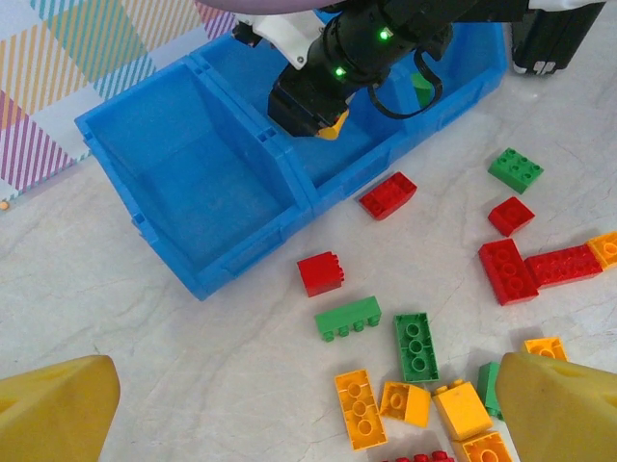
how far left right up down to get on the yellow brick at [466, 418]
Report lengths in mm. Answer: 138 millimetres to the right, 209 millimetres down
The long green brick at [416, 353], left of the hand or right of it? Answer: right
How far should you strafe to line up with the green lego at [511, 167] (mm)? Answer: 240 millimetres to the right
Give the along-axis distance from the fingertip plane to the long green brick at [416, 353]. Report lengths in mm. Answer: 200 millimetres
Relative to the gripper, is the blue bin at [215, 185] on the left? Write 1 for yes and 0 for no. Answer: 1
find the forward offset of the yellow brick at [466, 418] from the fingertips along the gripper's axis
Report lengths in mm. Answer: 148 millimetres
How much reach is still needed along the approach axis to get level with the blue bin at [215, 185] (mm)? Answer: 402 millimetres
